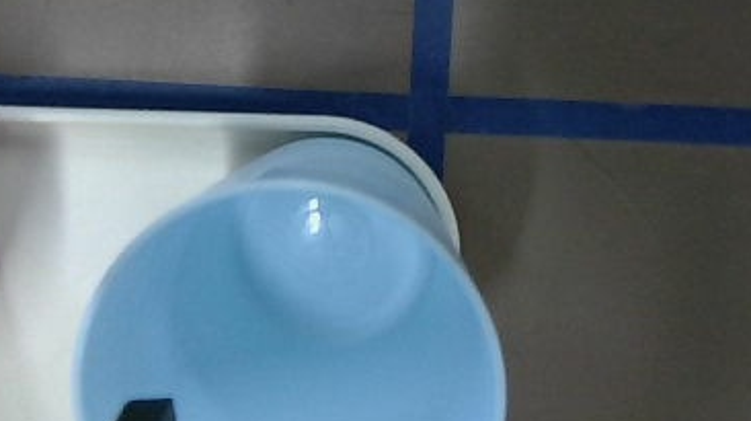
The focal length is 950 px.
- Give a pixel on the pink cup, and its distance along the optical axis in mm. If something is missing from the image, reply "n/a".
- n/a
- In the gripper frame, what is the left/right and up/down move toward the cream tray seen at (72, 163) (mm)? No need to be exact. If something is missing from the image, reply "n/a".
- left 99 millimeters, then up 24 millimeters
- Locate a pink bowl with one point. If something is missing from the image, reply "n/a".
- n/a
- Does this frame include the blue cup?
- yep
